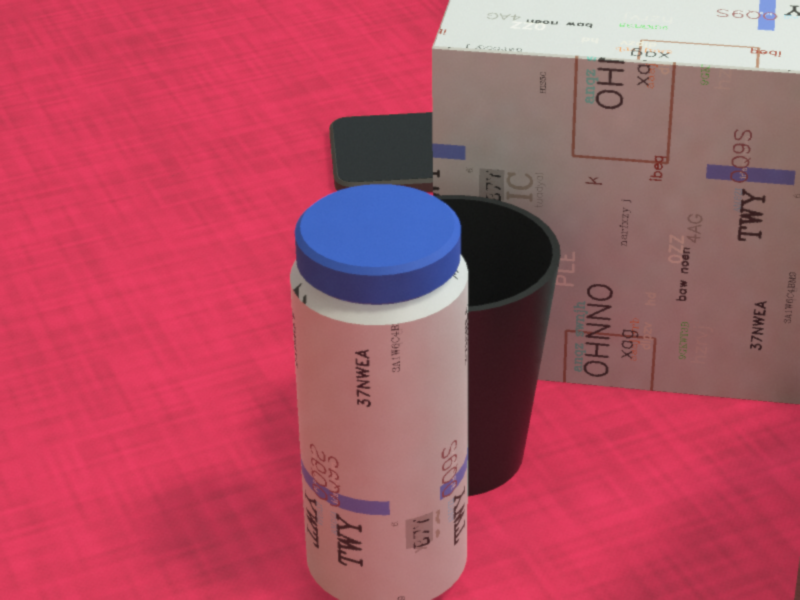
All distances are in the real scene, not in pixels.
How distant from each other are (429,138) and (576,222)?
219 millimetres

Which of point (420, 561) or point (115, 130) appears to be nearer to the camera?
point (420, 561)

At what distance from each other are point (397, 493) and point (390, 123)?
1.184ft

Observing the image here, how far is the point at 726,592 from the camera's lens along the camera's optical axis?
0.723 meters

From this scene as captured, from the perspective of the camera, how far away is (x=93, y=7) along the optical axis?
1140 mm

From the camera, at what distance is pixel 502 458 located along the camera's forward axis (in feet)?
2.508

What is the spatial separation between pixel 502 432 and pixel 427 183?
23.2cm

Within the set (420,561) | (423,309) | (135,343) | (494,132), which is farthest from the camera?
(135,343)

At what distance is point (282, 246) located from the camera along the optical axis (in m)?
0.924

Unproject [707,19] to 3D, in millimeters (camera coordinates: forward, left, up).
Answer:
(766, -121, 111)

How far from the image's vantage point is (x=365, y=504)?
2.238 ft

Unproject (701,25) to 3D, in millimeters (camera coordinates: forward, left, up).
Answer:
(762, -118, 108)

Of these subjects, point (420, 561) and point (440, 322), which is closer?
point (440, 322)

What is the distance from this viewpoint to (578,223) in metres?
0.784

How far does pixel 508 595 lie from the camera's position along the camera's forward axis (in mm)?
723

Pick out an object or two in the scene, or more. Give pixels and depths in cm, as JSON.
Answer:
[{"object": "jar", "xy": [382, 392], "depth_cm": 65.3}]

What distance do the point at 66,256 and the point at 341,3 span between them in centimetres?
29.5

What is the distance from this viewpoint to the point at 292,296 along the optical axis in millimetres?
659
